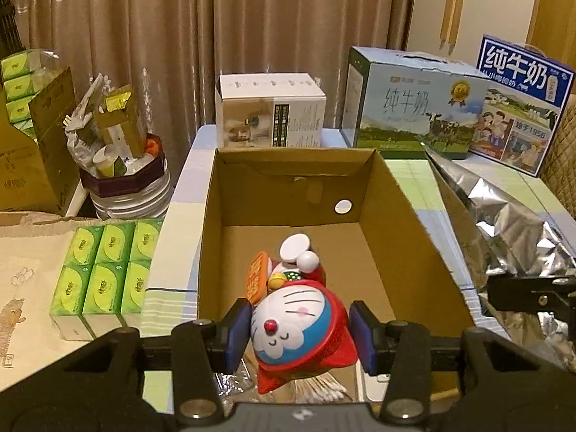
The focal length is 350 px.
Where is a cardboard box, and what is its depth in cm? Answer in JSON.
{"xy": [262, 110], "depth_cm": 57.8}
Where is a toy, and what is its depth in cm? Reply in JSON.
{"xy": [299, 321], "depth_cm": 13.3}
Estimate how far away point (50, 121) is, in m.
0.860
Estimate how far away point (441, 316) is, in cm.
30.3
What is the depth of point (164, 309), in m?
0.394
